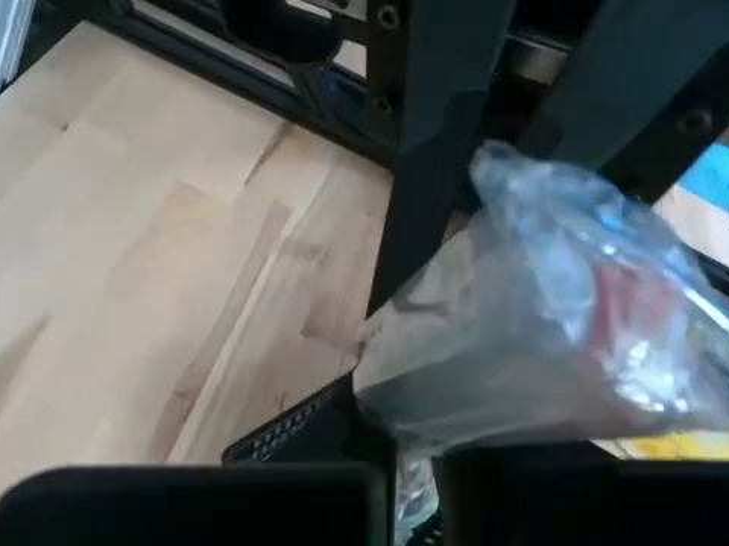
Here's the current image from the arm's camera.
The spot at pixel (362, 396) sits 7.6 cm from the camera.
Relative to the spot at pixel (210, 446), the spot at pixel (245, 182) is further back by 9.1 cm.
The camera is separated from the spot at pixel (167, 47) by 41.4 cm.
